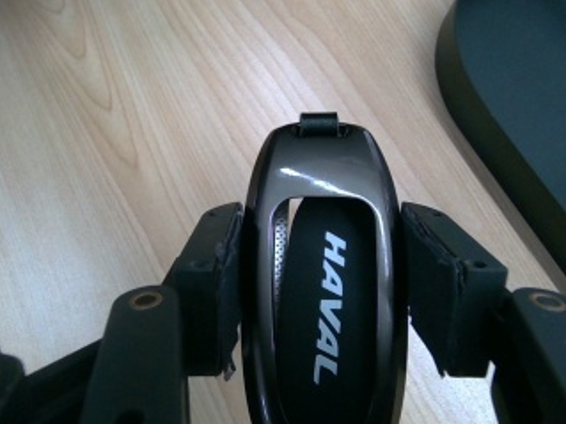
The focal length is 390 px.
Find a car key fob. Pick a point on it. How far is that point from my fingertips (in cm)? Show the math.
Where the fingertips would meet: pixel (319, 233), depth ≈ 11.2 cm
Car key fob: pixel (322, 272), depth ≈ 8.6 cm
Ahead = object depth − fingertip depth = 8.6 − 11.2 = -2.6 cm
Right of the fingertips ≈ -0.1 cm
Down from the fingertips ≈ 0.7 cm
Distance = √(ahead² + right² + down²) = √((-2.6)² + (-0.1)² + 0.7²) = 2.7 cm
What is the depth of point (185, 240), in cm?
20.1
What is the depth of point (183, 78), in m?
0.22
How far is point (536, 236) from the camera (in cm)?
20.0
